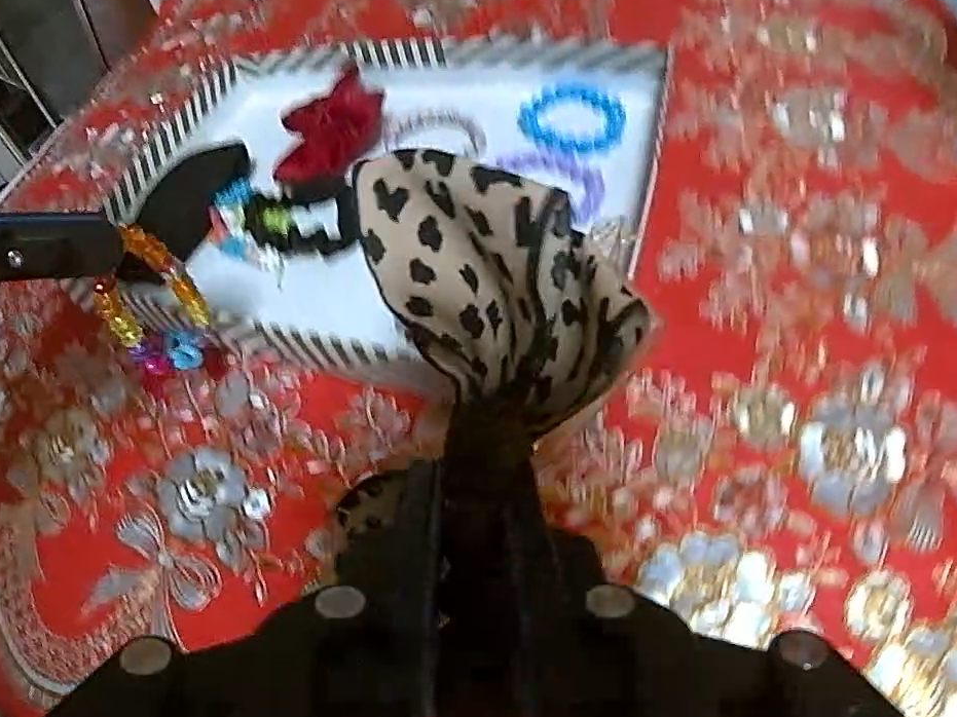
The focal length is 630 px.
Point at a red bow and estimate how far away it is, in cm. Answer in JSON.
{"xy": [336, 126], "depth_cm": 36.7}
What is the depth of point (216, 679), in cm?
6.5
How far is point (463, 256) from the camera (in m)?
0.136
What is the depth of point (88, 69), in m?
2.135
